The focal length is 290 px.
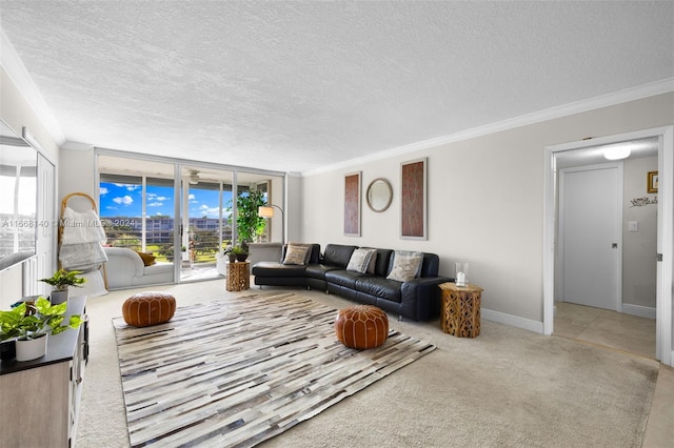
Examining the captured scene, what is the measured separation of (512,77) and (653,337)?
3284 mm

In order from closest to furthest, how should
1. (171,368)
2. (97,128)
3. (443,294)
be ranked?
(171,368) → (443,294) → (97,128)

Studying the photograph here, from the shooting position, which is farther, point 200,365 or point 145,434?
point 200,365

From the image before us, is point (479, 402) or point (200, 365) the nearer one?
point (479, 402)

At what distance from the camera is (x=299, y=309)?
408cm

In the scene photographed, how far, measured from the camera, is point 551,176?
3.30m

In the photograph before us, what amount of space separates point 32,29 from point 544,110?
4557 mm

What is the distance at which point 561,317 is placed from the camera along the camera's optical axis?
398cm

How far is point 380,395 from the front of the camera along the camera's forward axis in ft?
6.83

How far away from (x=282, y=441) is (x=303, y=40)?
2.56 meters

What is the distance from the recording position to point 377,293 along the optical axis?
3969mm

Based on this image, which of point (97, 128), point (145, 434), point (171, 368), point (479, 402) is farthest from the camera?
point (97, 128)

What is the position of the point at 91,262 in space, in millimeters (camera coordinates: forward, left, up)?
(4637, 3930, -614)

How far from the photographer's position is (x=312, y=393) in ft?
6.84

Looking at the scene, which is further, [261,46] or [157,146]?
[157,146]

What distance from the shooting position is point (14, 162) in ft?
6.75

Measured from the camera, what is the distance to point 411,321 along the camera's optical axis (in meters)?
3.71

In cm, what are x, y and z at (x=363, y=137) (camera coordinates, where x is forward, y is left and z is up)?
(432, -40, 129)

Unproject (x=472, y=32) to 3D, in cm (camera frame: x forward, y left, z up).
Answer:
(194, -91, 129)

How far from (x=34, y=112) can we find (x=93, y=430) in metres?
3.31

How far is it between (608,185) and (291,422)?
5355 millimetres

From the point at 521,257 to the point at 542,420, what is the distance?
2.07 meters

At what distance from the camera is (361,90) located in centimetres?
281
